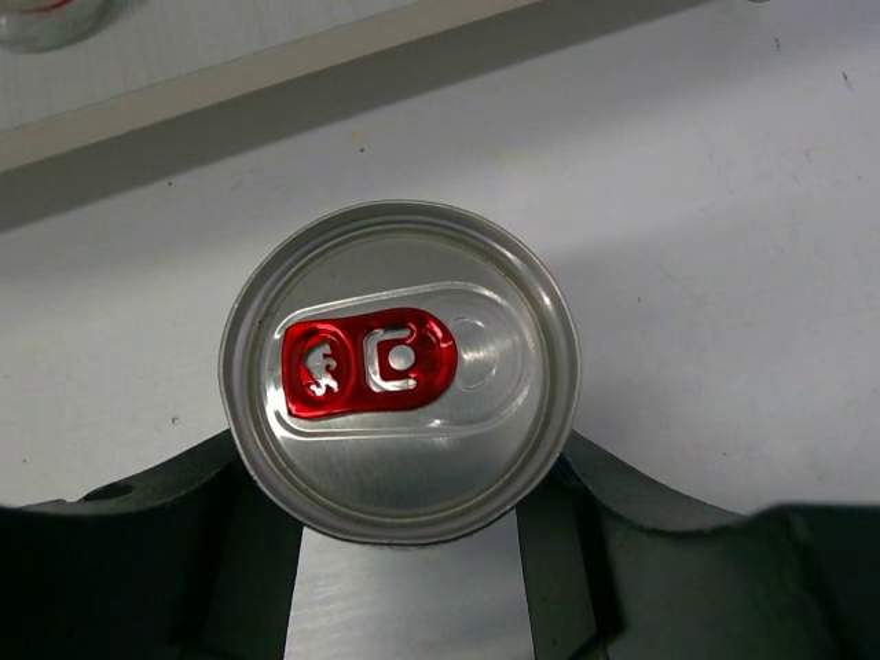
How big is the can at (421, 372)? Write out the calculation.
Actual span ≈ 5.5 cm
Opposite edges: (219, 372), (579, 372)
Apparent span = 579 - 219 = 360 px
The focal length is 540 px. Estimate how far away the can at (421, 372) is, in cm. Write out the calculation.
Depth = focal length × actual span / apparent span = 540 × 5.5 / 360 = 8.2 cm
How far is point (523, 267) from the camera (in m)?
0.083
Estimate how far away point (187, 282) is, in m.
0.235
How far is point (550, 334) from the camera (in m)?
0.082
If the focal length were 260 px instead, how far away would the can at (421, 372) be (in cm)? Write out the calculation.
Depth = focal length × actual span / apparent span = 260 × 5.5 / 360 = 4.0 cm
